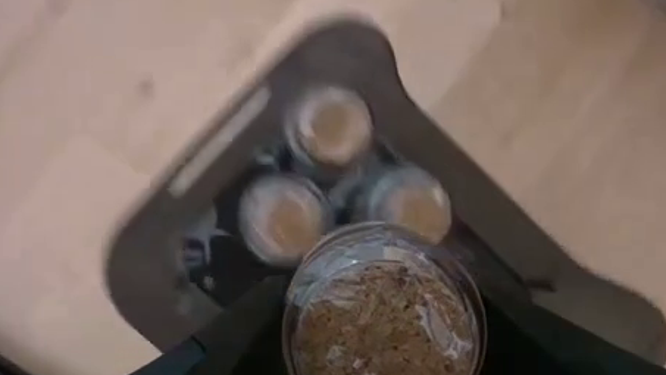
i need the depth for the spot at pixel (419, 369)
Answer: 8.0 cm
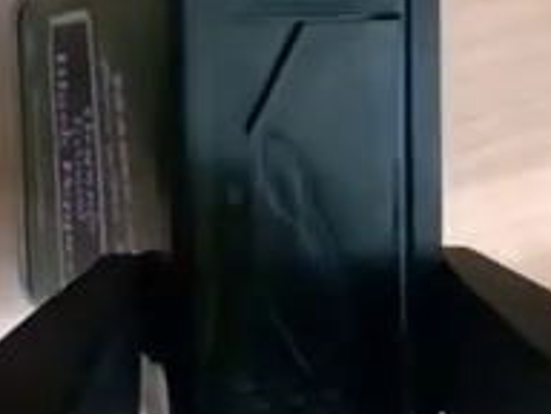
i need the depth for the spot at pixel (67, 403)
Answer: 6.9 cm
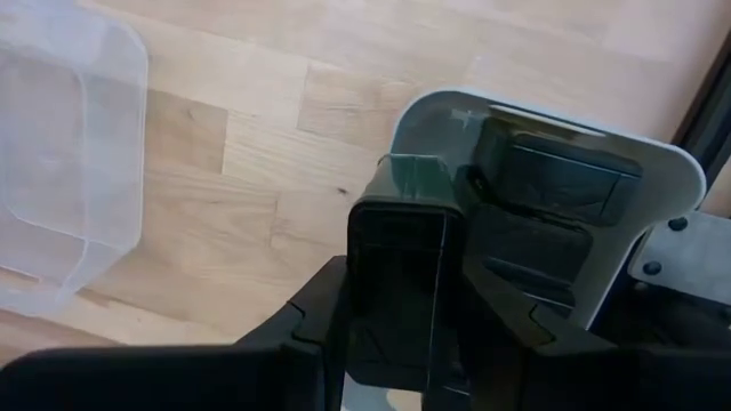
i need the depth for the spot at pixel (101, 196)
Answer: 29.8 cm
